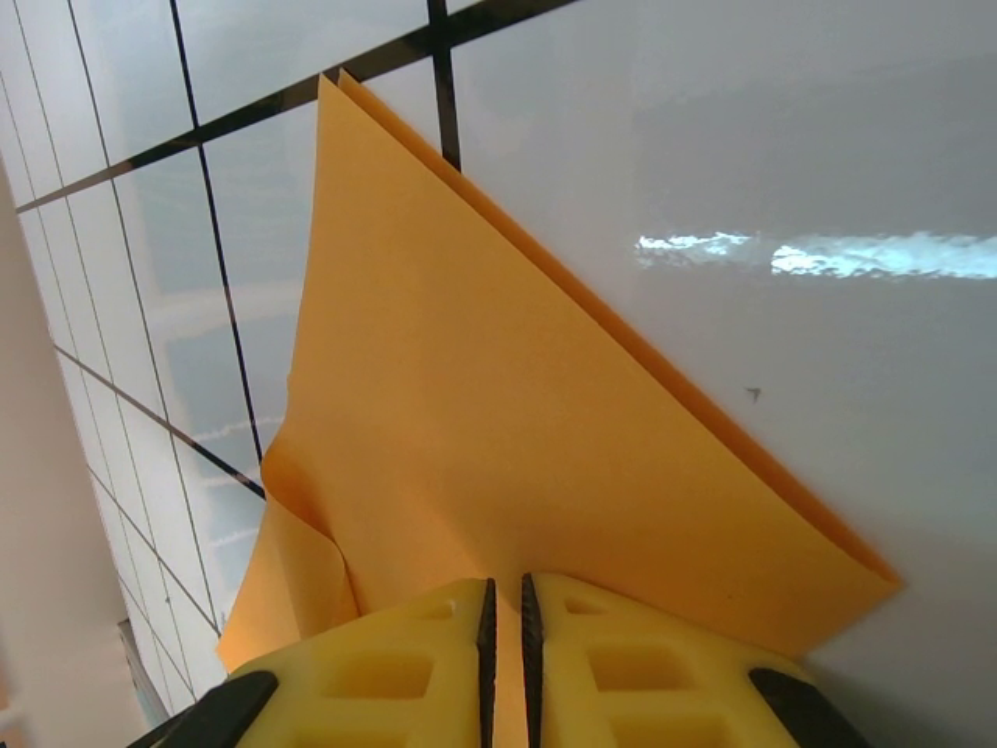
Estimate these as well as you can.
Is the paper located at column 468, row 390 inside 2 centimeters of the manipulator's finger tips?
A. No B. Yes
A. No
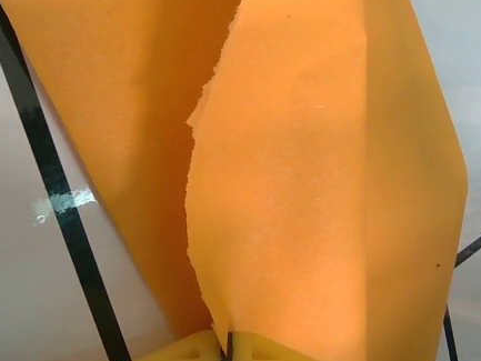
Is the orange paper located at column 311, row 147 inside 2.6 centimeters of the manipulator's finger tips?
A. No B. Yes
A. No
